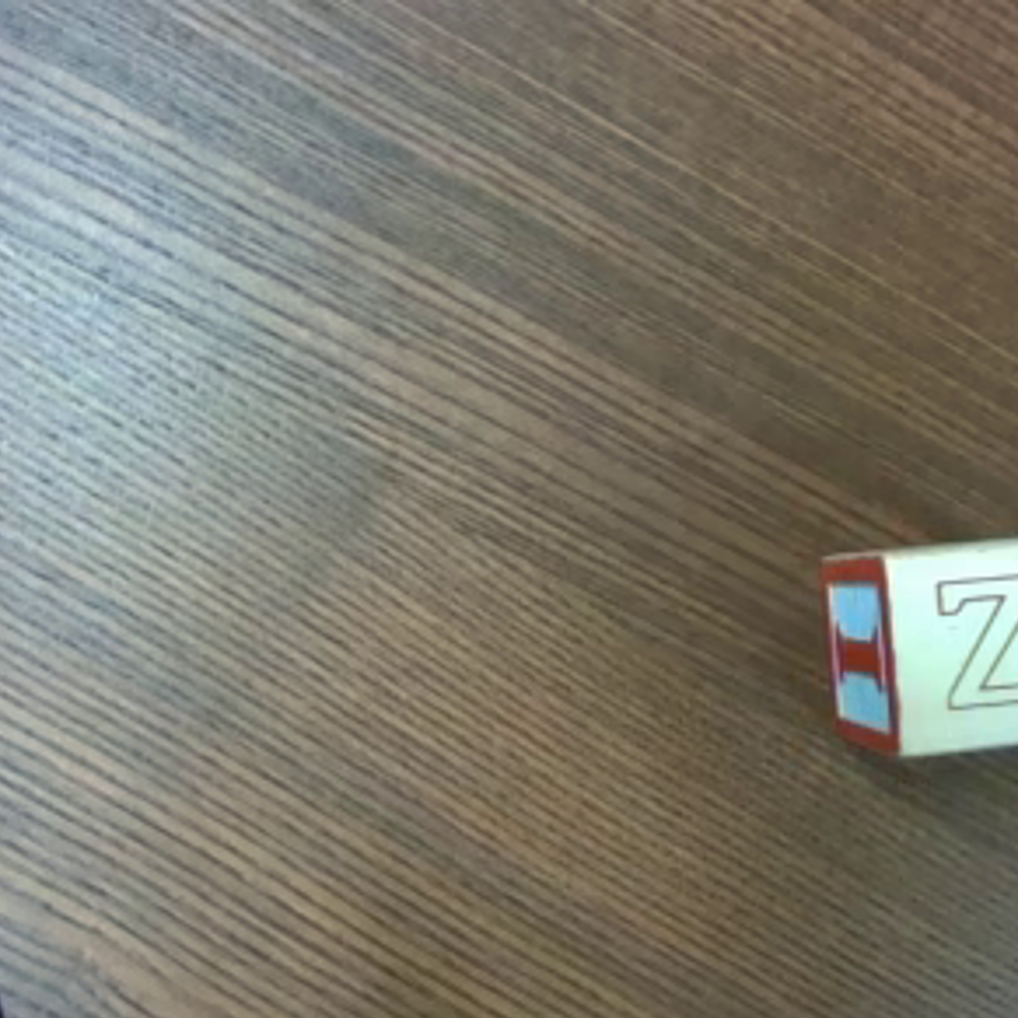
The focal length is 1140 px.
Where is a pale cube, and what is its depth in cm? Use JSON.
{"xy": [960, 617], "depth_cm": 16.3}
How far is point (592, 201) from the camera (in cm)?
18.7
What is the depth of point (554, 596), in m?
0.19
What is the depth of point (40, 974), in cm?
18.3
